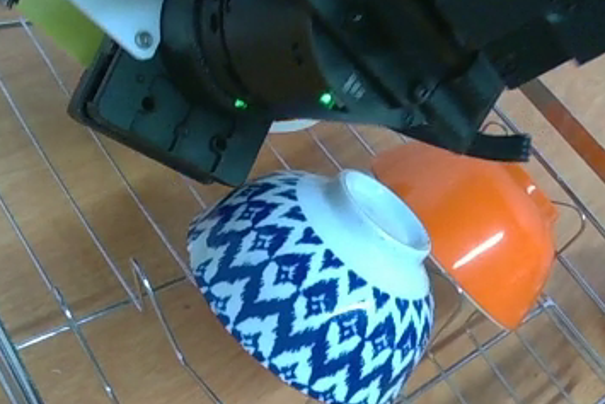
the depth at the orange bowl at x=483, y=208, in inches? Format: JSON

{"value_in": 12.3}

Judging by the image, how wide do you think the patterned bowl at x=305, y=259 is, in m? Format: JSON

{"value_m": 0.099}

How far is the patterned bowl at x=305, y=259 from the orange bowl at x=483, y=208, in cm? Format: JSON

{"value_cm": 10.8}

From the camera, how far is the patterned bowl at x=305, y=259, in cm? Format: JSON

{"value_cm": 24.2}

